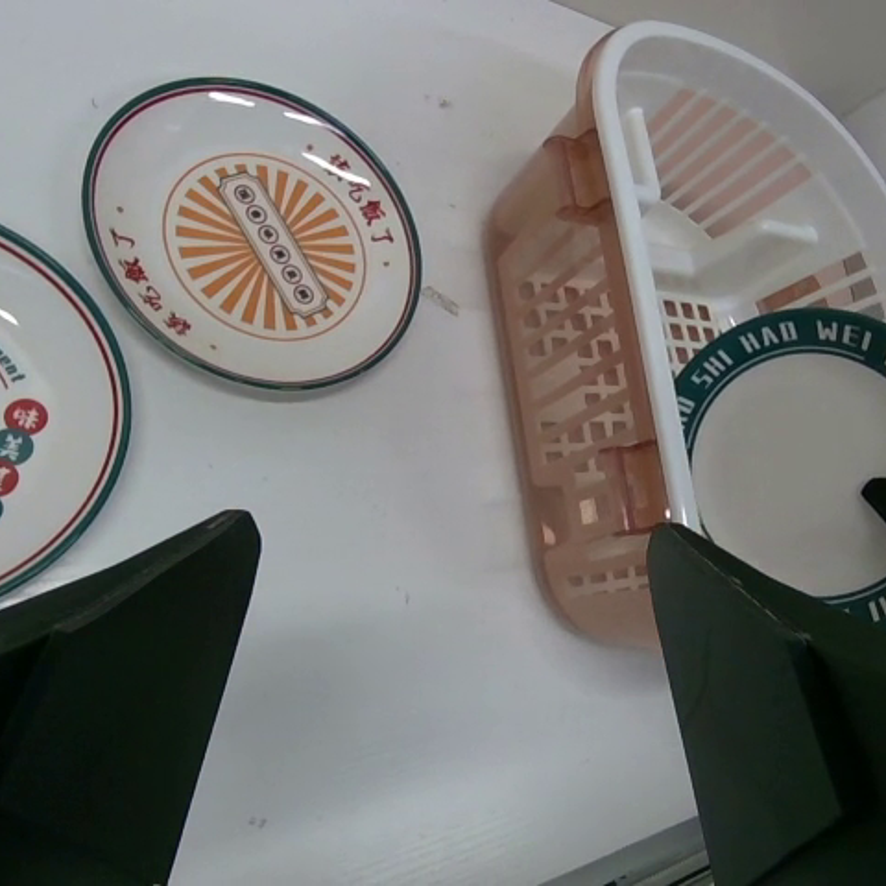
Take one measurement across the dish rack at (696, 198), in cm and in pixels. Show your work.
Physical size ≈ 34.2 cm
Edge pixels: (519, 448), (848, 133)
Apparent size = √((848 - 519)² + (448 - 133)²) = 455 px
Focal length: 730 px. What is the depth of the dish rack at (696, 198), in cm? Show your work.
Distance = focal length × physical size / apparent size = 730 × 34.2 / 455 = 54.9 cm
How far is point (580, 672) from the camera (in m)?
0.493
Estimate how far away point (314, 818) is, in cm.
38.0
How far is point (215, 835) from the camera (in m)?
0.354
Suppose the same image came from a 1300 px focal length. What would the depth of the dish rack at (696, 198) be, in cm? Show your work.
Distance = focal length × physical size / apparent size = 1300 × 34.2 / 455 = 97.7 cm
